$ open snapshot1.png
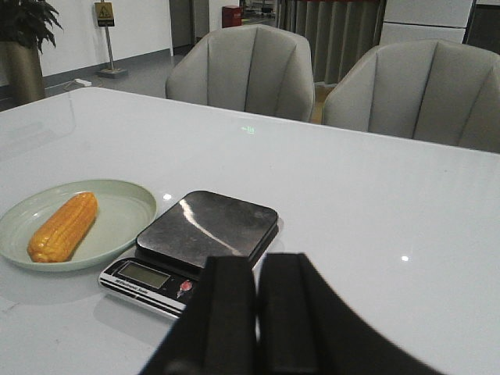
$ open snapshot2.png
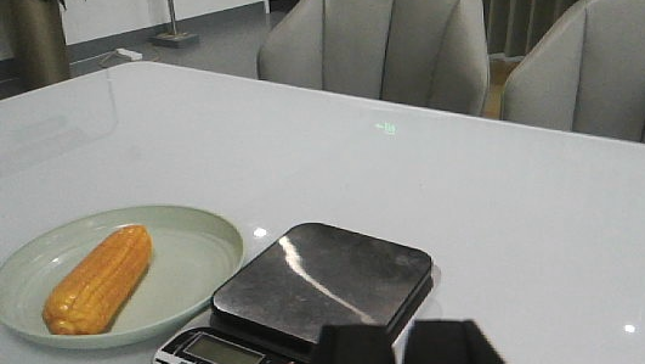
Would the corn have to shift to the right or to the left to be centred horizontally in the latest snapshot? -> Right.
